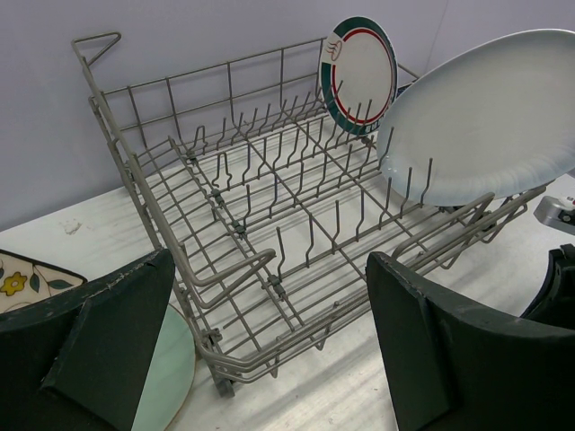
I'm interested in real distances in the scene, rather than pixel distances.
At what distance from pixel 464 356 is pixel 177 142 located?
638 mm

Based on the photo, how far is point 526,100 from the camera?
1.384ft

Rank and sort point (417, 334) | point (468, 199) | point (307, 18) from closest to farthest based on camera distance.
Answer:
point (417, 334) < point (468, 199) < point (307, 18)

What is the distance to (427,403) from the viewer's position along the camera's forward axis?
87mm

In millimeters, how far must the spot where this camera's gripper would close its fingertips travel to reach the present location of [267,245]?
396

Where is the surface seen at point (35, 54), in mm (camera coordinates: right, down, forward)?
(-311, -209, 442)

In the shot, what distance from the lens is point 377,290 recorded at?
0.131 metres

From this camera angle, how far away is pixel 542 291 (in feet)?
1.264

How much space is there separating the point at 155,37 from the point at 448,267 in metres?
0.545

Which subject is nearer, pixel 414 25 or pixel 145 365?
pixel 145 365

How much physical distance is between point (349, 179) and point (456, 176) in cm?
17.6

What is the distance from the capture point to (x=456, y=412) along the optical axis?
7.5cm

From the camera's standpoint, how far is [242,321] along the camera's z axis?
45.6 cm

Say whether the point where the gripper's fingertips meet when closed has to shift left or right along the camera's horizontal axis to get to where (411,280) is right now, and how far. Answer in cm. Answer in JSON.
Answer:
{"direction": "right", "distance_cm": 4.5}

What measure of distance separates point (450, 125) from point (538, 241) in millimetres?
252

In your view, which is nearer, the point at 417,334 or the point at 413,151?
the point at 417,334

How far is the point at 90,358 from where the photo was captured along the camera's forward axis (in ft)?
0.289

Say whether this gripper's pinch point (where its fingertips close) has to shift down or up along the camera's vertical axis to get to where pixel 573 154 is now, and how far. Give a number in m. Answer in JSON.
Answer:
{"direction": "up", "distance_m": 0.088}

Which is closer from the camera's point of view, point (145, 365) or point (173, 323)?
point (145, 365)

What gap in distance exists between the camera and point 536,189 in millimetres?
425

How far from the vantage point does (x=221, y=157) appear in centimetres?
66.3

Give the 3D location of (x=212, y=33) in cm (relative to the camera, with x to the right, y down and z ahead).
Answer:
(-10.7, -29.2, 55.1)

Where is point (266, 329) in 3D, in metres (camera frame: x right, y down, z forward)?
(-0.019, 0.144, 0.458)

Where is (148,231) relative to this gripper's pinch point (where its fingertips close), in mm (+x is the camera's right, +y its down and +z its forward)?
(-143, -3, 246)

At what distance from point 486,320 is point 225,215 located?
51.8 centimetres

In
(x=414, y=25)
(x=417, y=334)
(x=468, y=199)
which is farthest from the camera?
(x=414, y=25)

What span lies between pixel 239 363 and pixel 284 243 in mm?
274
